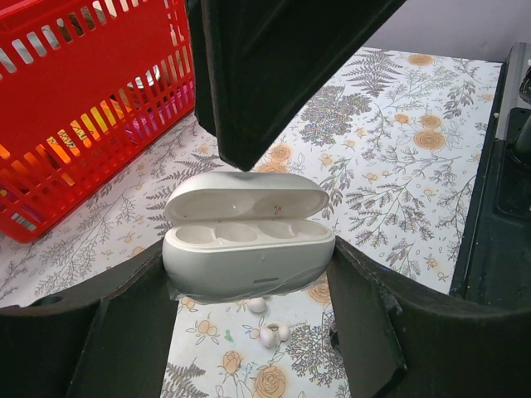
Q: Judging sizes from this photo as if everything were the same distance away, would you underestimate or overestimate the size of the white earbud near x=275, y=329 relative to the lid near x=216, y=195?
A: underestimate
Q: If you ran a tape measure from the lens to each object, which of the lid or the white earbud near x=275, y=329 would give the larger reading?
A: the white earbud
